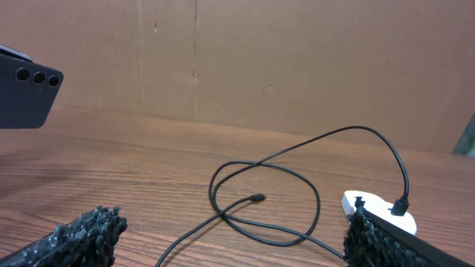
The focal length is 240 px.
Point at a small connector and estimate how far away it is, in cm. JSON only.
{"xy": [401, 204], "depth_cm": 28.3}
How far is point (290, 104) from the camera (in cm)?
60.3
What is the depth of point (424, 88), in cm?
54.7
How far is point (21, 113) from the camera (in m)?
0.262
